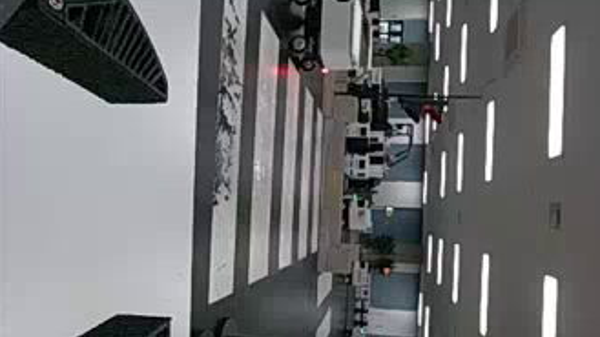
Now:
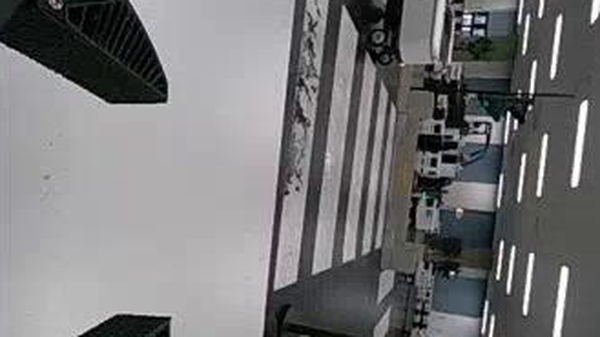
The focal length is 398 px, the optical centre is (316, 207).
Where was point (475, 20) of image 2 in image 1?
[391, 28]
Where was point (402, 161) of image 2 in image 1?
[331, 164]
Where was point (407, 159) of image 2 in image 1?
[336, 162]
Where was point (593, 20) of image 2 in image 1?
[492, 29]
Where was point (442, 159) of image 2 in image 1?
[369, 160]
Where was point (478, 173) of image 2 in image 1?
[404, 173]
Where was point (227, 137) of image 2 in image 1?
[130, 148]
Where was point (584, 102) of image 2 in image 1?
[491, 103]
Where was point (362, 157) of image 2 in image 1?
[291, 163]
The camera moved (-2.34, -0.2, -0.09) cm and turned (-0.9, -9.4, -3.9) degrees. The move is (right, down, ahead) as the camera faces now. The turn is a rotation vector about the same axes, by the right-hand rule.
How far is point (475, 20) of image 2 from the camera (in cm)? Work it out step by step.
In image 1: (391, 28)
Lens distortion: small
Without the rotation = (391, 28) rotated by (0.9, 9.4, 3.9) degrees = (475, 20)
Shift in x = 475 - 475 = 0 px, too small to triangulate
Depth by eye ~ 1270.3 cm
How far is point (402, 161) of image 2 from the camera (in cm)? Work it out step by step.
In image 1: (331, 164)
Lens distortion: small
Without the rotation = (331, 164) rotated by (0.9, 9.4, 3.9) degrees = (401, 160)
Shift in x = 401 - 402 = -1 px, too small to triangulate
Depth by eye ~ 714.4 cm
